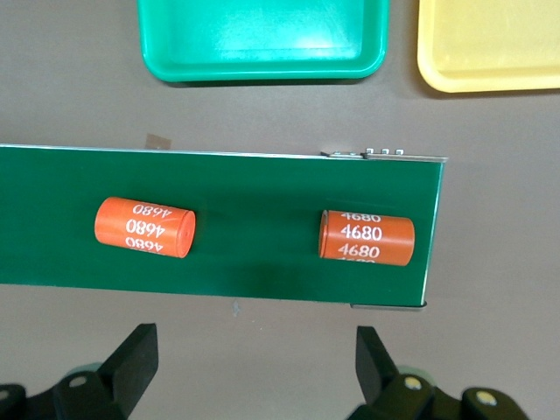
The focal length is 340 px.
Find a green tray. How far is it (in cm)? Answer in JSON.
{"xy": [257, 205], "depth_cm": 33.4}
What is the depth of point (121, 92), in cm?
38.6
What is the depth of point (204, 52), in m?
0.37
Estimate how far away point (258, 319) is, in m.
0.44
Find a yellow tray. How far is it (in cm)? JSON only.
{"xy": [479, 45], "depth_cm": 35.5}
